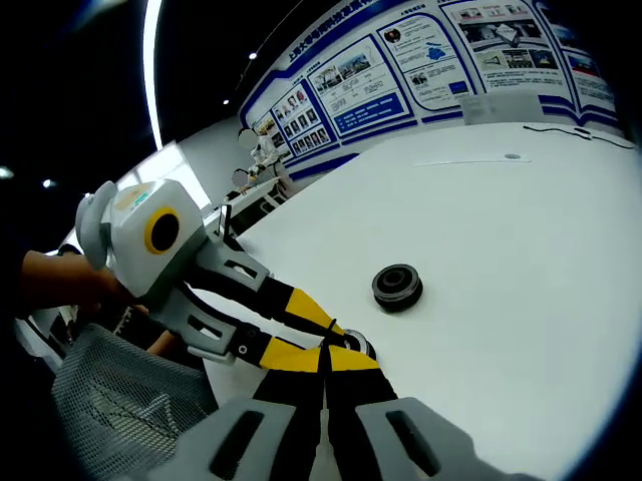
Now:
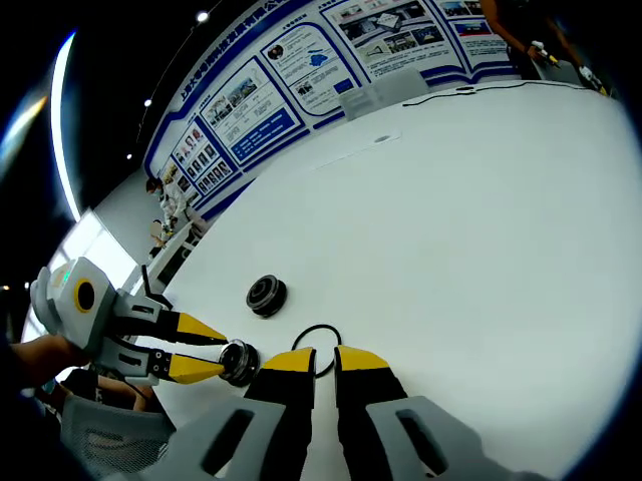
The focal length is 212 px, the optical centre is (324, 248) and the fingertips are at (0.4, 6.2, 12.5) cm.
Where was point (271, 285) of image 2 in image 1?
[411, 279]
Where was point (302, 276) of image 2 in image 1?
[440, 278]
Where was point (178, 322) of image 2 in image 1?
[288, 299]
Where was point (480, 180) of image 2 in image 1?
out of view
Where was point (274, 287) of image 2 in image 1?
[415, 283]
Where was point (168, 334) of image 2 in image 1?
[269, 310]
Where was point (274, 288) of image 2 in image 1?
[414, 284]
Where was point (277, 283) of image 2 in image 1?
[417, 279]
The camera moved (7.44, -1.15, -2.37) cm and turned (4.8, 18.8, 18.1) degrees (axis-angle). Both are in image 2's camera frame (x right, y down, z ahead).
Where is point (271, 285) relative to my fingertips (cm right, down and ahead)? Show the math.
In image 1: (411, 279)
Lens distortion: too large to triangulate
Depth ≈ 20.1 cm
Right of the camera ≈ -5.2 cm
Down from the camera ≈ 3.6 cm
Offset = (right, down, depth) − fingertips = (-5.2, 3.6, 20.1) − (0.4, 6.2, 12.5) = (-5.6, -2.6, 7.6) cm
Between the fingers? no
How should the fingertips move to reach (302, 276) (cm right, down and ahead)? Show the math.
In image 1: (440, 278)
Lens distortion: too large to triangulate
Depth ≈ 21.7 cm
Right of the camera = (x − centre x) × depth / focal length = (302 − 324) × 21.7 / 212 = -2.3 cm
Down from the camera = (y − centre y) × depth / focal length = (276 − 248) × 21.7 / 212 = 2.9 cm
Offset = (right, down, depth) − fingertips = (-2.3, 2.9, 21.7) − (0.4, 6.2, 12.5) = (-2.7, -3.3, 9.2) cm
Between the fingers? no
